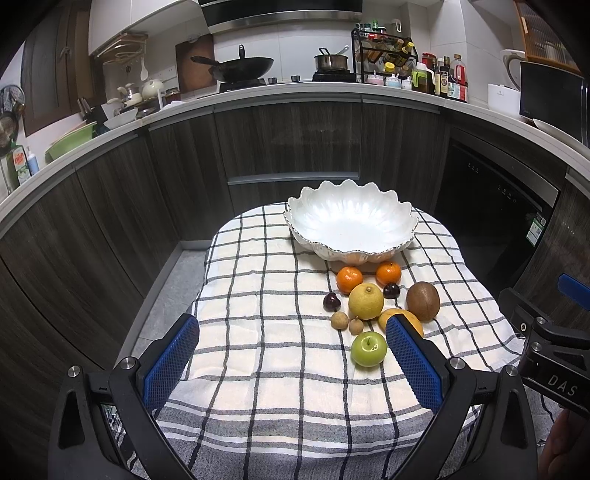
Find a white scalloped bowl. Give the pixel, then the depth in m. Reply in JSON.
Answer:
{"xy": [350, 225], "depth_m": 0.529}

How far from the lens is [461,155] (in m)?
0.66

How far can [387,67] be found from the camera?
81.6 cm

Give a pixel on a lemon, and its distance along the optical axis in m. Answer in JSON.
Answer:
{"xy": [365, 300], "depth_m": 0.303}

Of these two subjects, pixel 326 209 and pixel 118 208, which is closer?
pixel 326 209

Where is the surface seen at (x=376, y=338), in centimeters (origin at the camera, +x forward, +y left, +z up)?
(26.5, -10.8, -11.3)

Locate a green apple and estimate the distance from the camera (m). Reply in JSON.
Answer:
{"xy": [368, 349], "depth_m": 0.257}

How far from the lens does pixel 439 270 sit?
0.40 metres

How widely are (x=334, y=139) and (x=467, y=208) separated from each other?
23.83 inches

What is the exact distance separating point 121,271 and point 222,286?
2.173 ft

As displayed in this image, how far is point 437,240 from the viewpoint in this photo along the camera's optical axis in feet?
1.53

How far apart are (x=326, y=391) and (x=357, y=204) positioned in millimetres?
451

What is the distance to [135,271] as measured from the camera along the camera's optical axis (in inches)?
32.82

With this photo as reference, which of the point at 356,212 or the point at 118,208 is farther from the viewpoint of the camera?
the point at 118,208

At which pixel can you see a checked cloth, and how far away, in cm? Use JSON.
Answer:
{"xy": [265, 295], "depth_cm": 39.2}

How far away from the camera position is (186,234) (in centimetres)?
119.6

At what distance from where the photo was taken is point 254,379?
10.65 inches

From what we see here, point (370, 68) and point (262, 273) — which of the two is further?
point (370, 68)

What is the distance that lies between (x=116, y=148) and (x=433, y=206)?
146.4 centimetres

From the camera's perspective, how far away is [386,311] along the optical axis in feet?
1.05

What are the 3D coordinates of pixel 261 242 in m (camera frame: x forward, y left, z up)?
(0.509, 0.070, 0.018)

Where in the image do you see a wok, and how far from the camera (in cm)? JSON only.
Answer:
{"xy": [240, 67], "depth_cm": 76.3}

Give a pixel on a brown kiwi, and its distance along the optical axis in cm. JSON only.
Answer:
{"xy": [423, 300], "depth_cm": 30.1}
